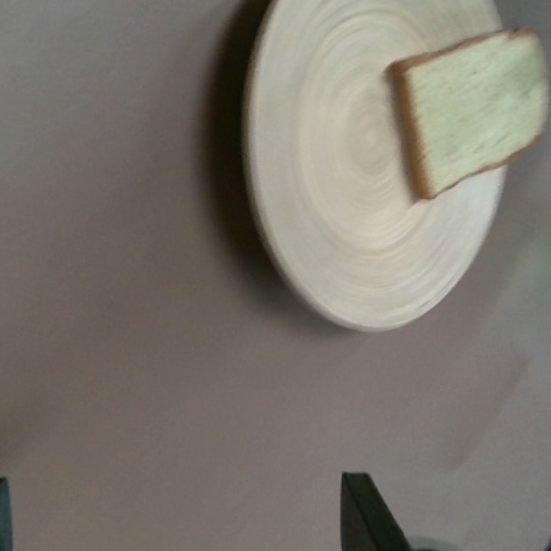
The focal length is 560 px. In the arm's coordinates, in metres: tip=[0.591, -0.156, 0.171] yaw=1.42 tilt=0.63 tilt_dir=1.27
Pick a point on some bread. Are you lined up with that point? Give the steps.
Bread: at (470, 98)
Going straight down, the gripper lands at: (2, 344)
Gap right in the image ≈ 0.391 m
Gap up in the image ≈ 0.150 m
Image right, in the arm's axes = (cos(yaw), sin(yaw)) = (cos(1.42), sin(1.42)) = (0.150, 0.989)
Image up, in the arm's axes = (-sin(yaw), cos(yaw)) = (-0.989, 0.150)
Move = gap right * image right + gap up * image up = 0.391 * (0.150, 0.989) + 0.150 * (-0.989, 0.150) = (-0.090, 0.409) m
New position = tip + move = (0.591, -0.156) + (-0.090, 0.409) = (0.501, 0.253) m
Length of the move = sqrt((-0.090)^2 + 0.409^2) = 0.419 m
Lined up (within 0.02 m)? 0.419 >= 0.02, so no
